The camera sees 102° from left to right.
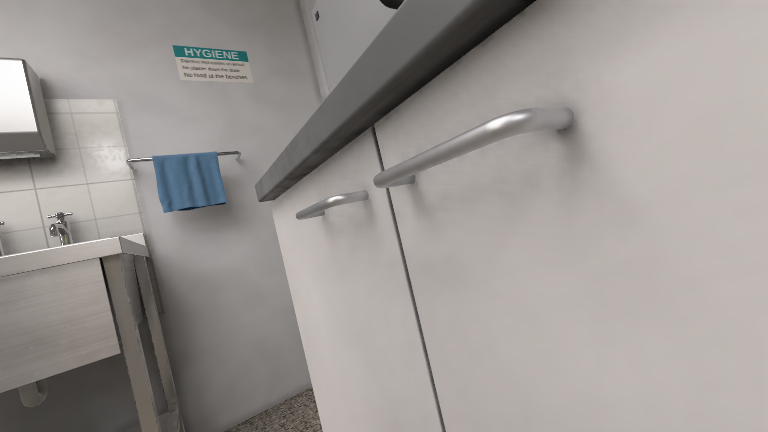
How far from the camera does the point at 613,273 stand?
0.13 m

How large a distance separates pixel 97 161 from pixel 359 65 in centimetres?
161.9

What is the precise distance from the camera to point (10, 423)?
3.621 feet

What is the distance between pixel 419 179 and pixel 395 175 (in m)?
0.04

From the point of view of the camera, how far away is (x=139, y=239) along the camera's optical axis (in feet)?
4.40

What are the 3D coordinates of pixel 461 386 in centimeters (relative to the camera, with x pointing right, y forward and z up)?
(5.6, 22.6, -12.3)

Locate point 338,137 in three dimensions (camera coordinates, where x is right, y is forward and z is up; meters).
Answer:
(-0.042, 0.286, 0.072)

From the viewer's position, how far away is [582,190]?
134 millimetres

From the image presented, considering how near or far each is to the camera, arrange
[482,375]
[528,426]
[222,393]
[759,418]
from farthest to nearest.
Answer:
1. [222,393]
2. [482,375]
3. [528,426]
4. [759,418]

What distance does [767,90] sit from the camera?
0.09 metres

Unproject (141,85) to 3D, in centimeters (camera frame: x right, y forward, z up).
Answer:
(-111.3, 143.3, 59.9)

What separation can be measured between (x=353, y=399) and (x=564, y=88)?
43.0cm

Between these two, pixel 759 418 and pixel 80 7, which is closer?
pixel 759 418

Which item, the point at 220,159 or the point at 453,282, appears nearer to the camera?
the point at 453,282

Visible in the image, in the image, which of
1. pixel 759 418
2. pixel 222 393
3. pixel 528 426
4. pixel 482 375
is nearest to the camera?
pixel 759 418

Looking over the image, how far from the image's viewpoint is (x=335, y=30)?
0.56 meters

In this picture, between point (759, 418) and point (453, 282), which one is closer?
point (759, 418)

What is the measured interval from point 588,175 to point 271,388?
70.53 inches

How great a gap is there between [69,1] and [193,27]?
1.492ft

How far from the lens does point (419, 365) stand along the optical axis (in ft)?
0.88

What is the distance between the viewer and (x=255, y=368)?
152.8 cm

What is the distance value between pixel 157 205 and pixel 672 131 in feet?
5.63

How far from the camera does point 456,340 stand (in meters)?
0.22
